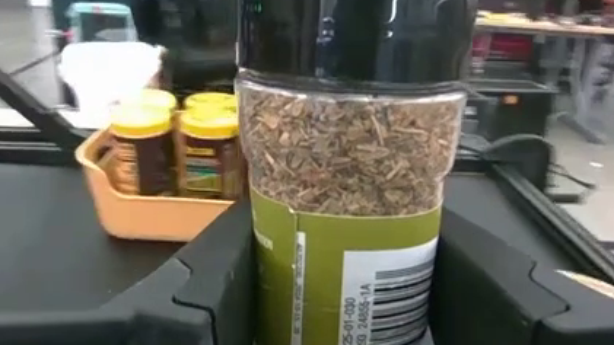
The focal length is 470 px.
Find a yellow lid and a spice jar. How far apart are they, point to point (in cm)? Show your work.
Yellow lid: at (140, 121), depth ~ 38.8 cm
Spice jar: at (358, 19), depth ~ 7.2 cm
Difference in the image plane ~ 14.0 cm
Depth difference = 38.8 - 7.2 = 31.6 cm
Total distance = sqrt(difference in the image plane**2 + depth difference**2) = sqrt(14.0**2 + 31.6**2) = 34.6 cm
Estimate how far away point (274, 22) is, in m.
0.08
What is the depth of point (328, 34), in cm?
7.3
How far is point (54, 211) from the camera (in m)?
0.45
